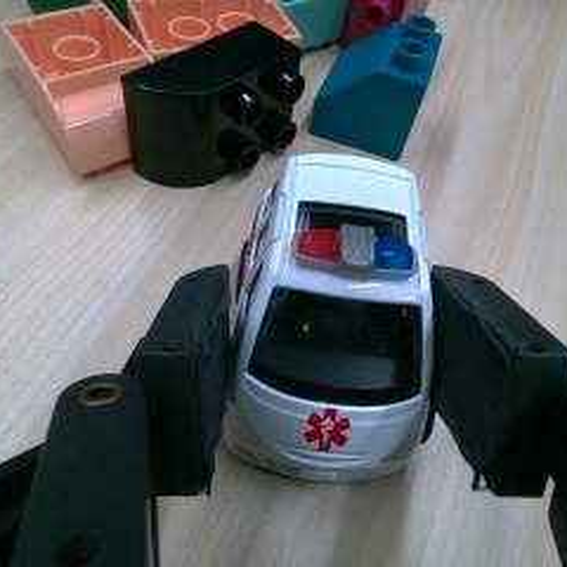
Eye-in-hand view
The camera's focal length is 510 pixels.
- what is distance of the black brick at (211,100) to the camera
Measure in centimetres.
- ~13.0cm
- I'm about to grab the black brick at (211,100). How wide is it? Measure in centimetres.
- ~3.6cm
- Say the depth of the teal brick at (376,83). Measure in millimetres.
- ~152mm
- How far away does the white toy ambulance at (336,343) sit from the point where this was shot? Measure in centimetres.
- ~8.7cm
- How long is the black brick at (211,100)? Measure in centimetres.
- ~5.1cm
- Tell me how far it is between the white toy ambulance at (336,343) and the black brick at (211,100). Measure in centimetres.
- ~7.7cm
